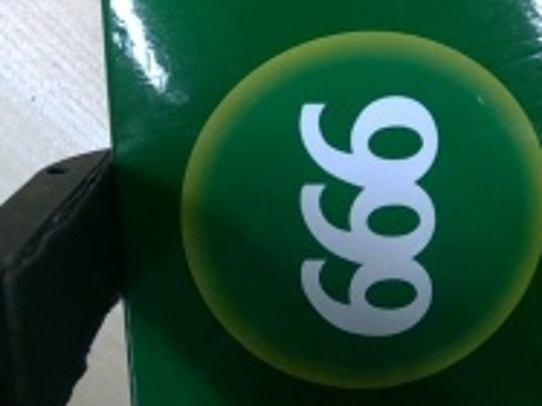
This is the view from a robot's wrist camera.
From where the picture was taken, the point at (160, 39) is about 85 millimetres away.
Of the point at (42, 24) and the point at (453, 94), the more distant from the viewpoint is the point at (42, 24).
The point at (349, 21) lies at roughly 82 millimetres from the camera.
